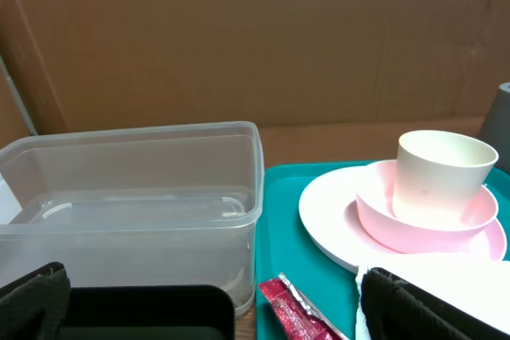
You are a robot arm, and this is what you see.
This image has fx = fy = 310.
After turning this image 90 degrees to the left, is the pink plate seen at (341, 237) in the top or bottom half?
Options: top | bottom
top
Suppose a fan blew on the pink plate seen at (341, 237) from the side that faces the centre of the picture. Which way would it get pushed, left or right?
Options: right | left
right
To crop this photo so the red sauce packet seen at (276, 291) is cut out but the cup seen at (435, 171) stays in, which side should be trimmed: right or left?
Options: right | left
left
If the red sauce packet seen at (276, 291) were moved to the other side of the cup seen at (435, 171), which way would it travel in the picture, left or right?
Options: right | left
right
